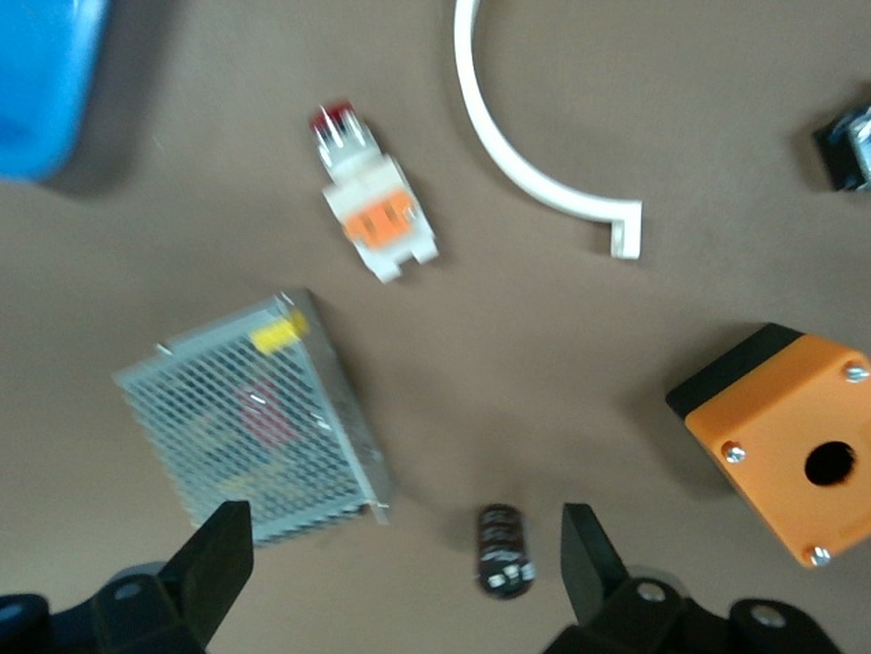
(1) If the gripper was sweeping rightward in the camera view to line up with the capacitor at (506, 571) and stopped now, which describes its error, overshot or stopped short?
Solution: stopped short
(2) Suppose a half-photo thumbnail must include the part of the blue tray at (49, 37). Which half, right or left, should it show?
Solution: left
